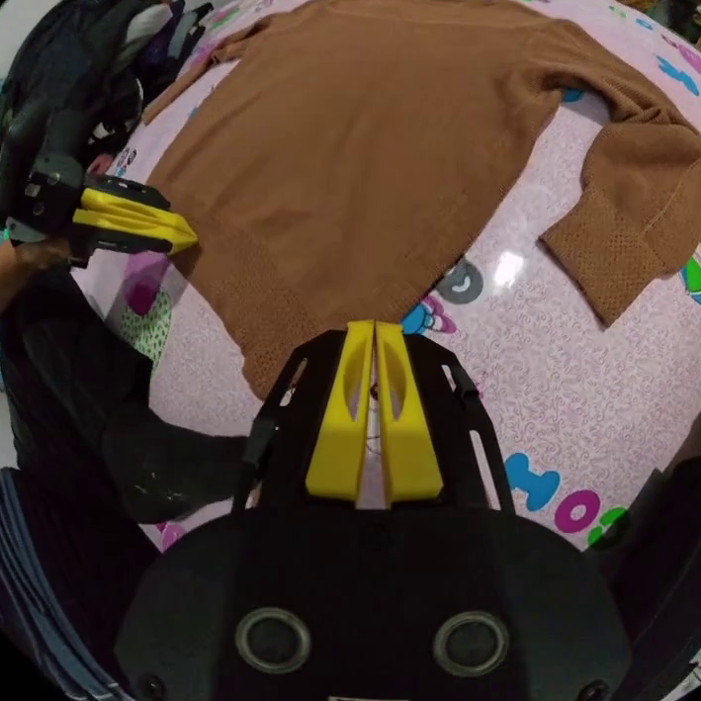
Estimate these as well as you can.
The 3D distance between the spot at (474, 163) and the spot at (561, 472) comes to 8.8 inches.
In camera coordinates, the spot at (585, 503) has a depth of 5.2 inches.
The spot at (424, 263) appears at a camera distance of 6.8 inches.
A string stretched from the spot at (194, 154) to the spot at (268, 347) would measure 11.1 inches.
Looking through the camera, the spot at (561, 472) is about 5.5 inches away.
The camera sees the spot at (460, 84) at a depth of 6.4 inches.
The spot at (474, 163) is at a depth of 6.3 inches.
